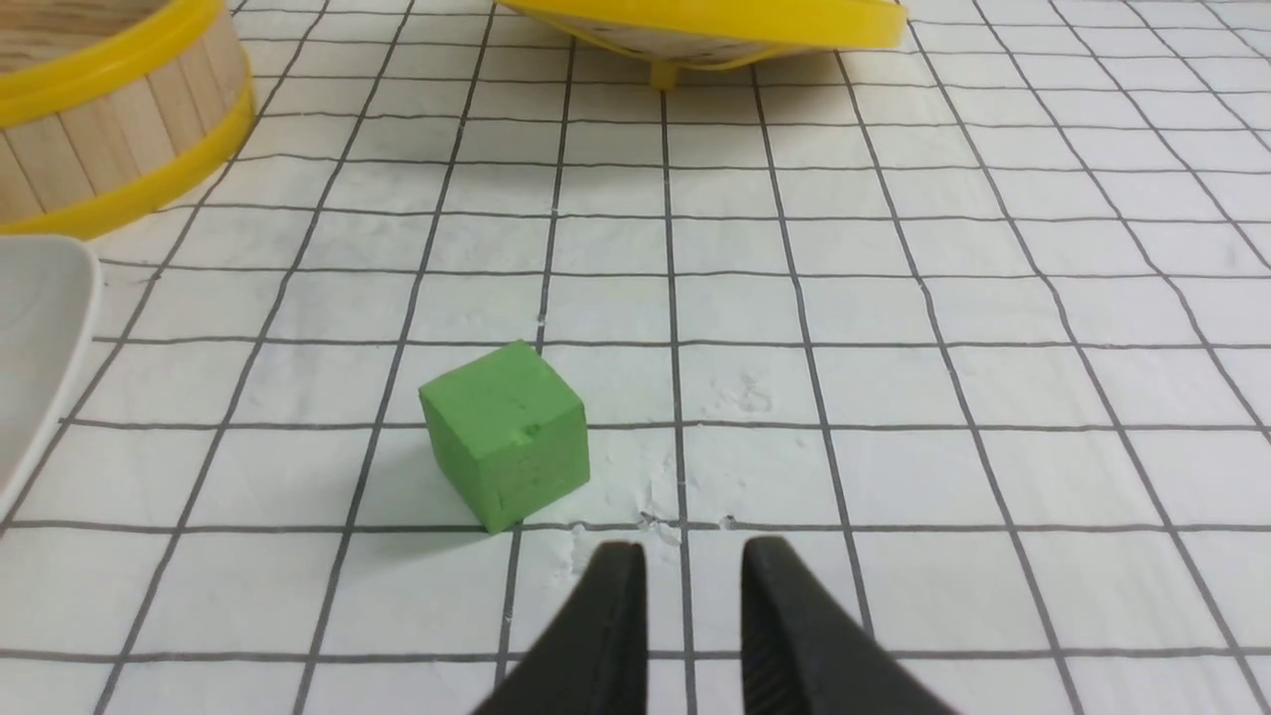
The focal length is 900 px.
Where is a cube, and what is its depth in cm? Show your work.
Location: (504, 415)
Endpoints: (470, 362), (549, 503)
Size in the image = √((549 − 470)² + (503 − 362)²) = 162 px
Real size ≈ 4.8 cm
Depth = focal length × real size / size in the image = 900 × 4.8 / 162 = 26.7 cm
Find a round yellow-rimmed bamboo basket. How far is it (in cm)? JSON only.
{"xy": [125, 72], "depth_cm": 35.2}
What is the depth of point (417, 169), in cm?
41.1
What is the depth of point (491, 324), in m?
0.34
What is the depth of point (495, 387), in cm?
25.8
